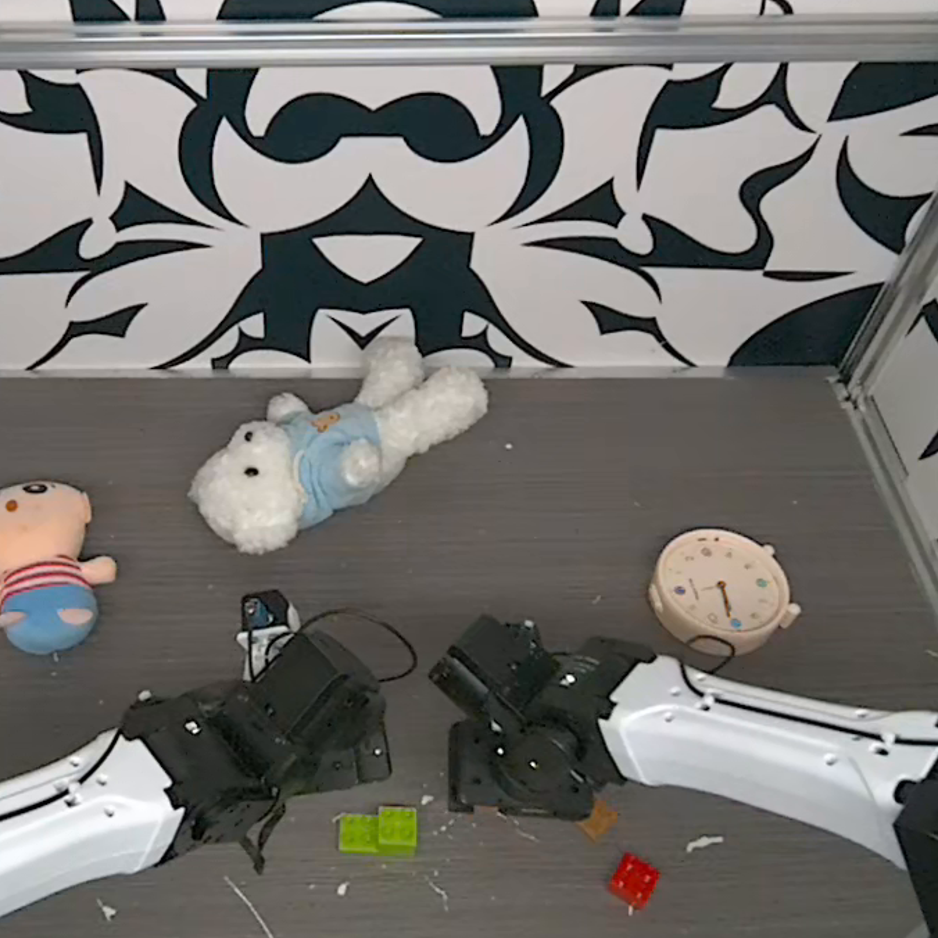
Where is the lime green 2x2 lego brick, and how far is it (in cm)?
(401, 826), 86.8 cm
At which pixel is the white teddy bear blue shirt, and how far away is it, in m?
(265, 482), 1.020 m
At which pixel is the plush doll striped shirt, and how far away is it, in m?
(31, 536), 0.989 m
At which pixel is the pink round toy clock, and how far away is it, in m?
(711, 584), 1.017 m
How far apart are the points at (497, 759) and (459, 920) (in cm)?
16.9
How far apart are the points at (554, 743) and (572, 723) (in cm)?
1.6
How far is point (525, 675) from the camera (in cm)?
70.6
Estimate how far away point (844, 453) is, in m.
1.203
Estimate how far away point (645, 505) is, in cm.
111.6
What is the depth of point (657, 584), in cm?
101.7
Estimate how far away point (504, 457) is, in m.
1.165
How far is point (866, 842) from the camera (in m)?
0.505
